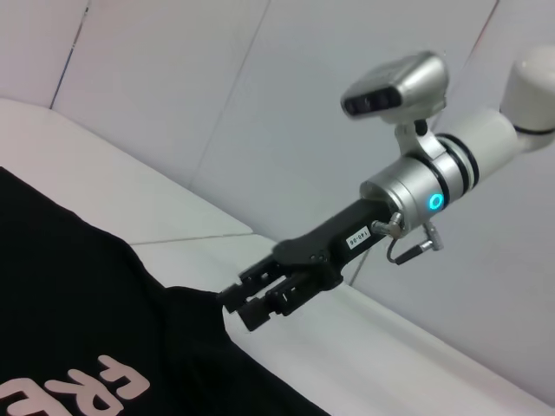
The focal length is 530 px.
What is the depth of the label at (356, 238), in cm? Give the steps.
Actual size ≈ 2.2 cm
Edges: (347, 245), (368, 230)
Apparent size = √((368 − 347)² + (245 − 230)²) = 26 px
Distance from the camera = focal length × actual size ÷ apparent size = 530 × 2.2 ÷ 26 = 44.8 cm
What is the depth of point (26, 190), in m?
0.616
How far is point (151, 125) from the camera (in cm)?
99.7
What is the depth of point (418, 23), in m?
0.800
